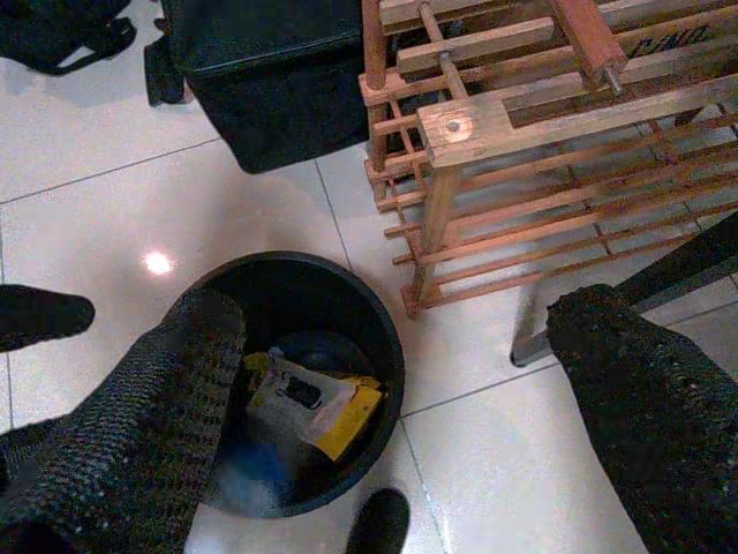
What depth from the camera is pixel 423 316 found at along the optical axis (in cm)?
66.6

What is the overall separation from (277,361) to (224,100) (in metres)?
0.324

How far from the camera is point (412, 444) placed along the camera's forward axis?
0.613 meters

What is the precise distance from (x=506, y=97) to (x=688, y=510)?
0.956 ft

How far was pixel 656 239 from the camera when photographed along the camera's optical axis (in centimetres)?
66.5

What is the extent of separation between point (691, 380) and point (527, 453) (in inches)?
23.78

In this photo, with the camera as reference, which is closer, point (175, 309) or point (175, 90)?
point (175, 309)

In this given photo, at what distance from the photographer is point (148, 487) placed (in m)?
0.059

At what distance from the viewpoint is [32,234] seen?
738 millimetres

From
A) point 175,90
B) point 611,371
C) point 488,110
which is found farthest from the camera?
point 175,90

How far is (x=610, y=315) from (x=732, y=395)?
0.077 ft

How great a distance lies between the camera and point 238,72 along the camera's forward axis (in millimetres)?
526

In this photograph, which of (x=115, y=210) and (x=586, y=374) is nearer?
(x=586, y=374)

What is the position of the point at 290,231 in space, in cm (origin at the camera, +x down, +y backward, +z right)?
(-5.8, -71.8, -11.8)

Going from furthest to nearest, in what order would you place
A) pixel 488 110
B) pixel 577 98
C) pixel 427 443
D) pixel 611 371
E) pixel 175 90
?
pixel 175 90 → pixel 427 443 → pixel 577 98 → pixel 488 110 → pixel 611 371

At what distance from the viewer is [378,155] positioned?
1.833ft

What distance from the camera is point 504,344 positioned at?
64.7 centimetres

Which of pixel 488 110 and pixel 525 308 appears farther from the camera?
pixel 525 308

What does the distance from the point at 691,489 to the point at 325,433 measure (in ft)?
1.649

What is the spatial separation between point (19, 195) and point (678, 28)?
898 mm

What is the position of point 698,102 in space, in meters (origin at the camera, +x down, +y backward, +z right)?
(-0.105, -0.293, 0.208)

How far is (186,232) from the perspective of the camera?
0.720 m

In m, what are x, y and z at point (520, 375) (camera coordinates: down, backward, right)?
(0.143, -0.631, 0.207)
